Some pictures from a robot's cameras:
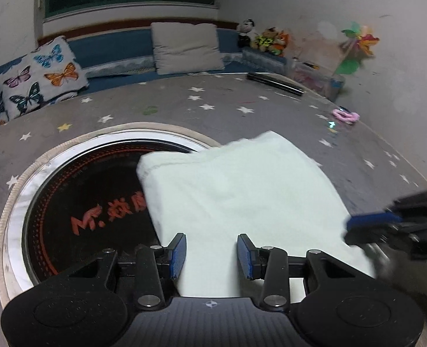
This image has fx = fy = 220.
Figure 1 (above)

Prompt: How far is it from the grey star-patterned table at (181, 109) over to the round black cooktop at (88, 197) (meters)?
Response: 0.221

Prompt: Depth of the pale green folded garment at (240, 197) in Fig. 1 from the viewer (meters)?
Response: 0.185

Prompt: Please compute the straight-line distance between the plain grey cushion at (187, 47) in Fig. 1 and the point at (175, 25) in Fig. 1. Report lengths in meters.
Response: 0.224

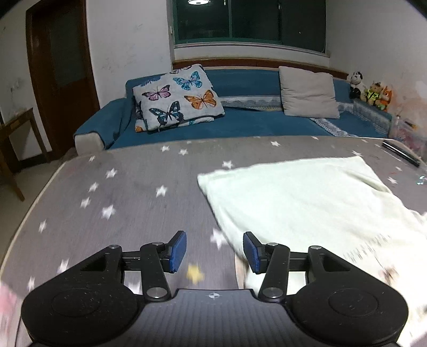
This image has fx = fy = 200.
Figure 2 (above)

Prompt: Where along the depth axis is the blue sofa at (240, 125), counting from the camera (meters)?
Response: 1.385

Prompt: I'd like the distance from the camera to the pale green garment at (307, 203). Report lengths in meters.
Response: 0.297

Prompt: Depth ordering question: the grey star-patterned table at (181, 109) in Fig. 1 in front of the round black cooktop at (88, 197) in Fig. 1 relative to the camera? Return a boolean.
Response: false

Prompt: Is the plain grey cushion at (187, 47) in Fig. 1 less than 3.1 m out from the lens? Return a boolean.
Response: true

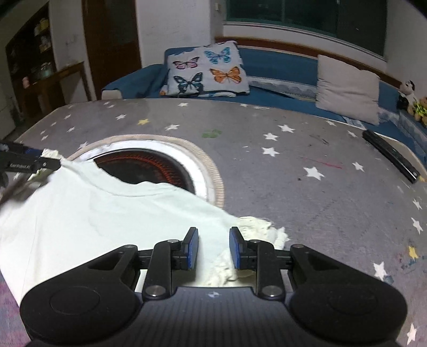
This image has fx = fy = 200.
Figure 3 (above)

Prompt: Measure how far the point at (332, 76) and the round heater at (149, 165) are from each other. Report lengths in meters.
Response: 1.604

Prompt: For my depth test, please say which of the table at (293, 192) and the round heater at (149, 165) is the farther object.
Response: round heater

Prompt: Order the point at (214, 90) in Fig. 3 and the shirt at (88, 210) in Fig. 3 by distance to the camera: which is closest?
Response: shirt at (88, 210) in Fig. 3

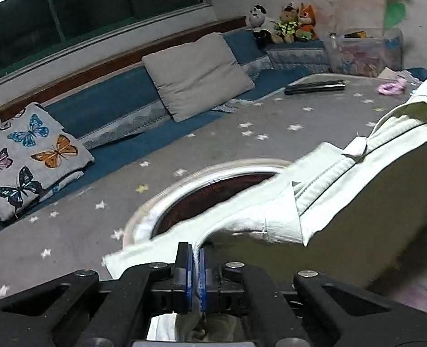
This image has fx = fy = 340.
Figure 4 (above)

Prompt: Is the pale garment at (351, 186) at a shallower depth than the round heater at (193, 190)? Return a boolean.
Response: true

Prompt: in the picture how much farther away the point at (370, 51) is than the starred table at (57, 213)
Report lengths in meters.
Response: 0.978

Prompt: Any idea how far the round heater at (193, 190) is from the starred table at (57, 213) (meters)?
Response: 0.280

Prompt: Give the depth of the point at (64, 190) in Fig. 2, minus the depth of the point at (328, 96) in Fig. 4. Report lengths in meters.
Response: -0.416

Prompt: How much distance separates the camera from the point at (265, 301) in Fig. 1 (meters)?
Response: 0.059

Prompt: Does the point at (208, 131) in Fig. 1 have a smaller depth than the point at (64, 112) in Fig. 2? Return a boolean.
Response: true

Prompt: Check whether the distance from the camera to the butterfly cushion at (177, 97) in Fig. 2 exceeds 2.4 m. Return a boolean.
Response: false

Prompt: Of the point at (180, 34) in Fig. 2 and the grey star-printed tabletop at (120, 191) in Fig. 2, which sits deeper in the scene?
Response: point at (180, 34) in Fig. 2

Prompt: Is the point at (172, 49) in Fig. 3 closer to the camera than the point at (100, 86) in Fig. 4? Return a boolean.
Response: true

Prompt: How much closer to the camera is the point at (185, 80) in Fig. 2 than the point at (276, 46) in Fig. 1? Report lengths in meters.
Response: 0.327

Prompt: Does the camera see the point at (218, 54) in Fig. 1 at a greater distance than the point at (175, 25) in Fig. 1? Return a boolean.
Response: true

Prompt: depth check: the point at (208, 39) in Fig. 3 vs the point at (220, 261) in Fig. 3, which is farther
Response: point at (208, 39) in Fig. 3

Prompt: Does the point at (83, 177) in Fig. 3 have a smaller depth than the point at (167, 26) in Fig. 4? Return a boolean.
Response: true

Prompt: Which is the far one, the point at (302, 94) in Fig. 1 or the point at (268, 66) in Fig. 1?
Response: point at (268, 66) in Fig. 1

